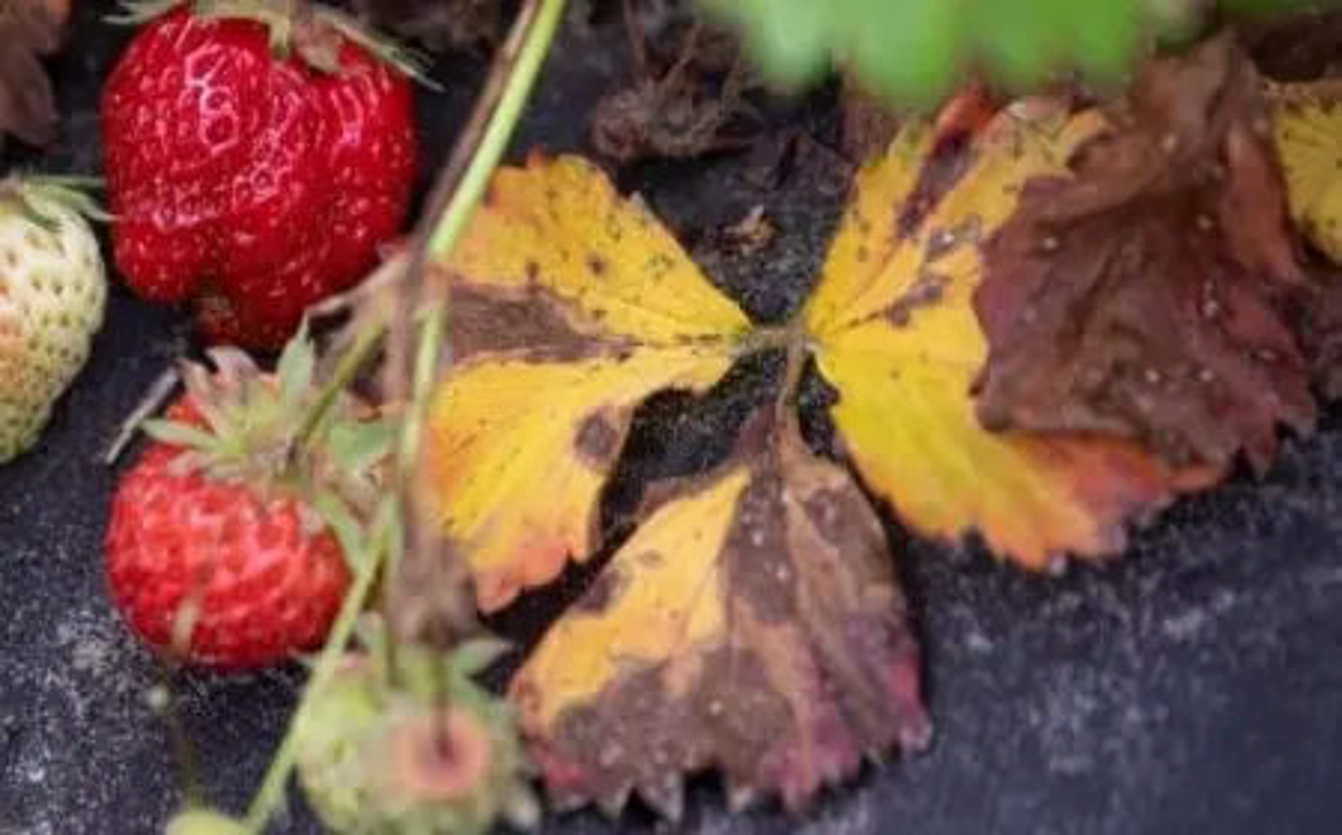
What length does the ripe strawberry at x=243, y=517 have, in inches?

I'd say 1.5 in.

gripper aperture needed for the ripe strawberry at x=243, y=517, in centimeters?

Best guess: 2.5 cm.

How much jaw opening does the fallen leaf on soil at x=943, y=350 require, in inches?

About 1.9 in across.

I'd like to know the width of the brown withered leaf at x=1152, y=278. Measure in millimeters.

Just about 43 mm.

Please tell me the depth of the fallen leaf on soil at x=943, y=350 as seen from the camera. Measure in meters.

It's roughly 0.499 m from the lens.

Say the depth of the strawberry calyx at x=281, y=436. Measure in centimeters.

50.8 cm.

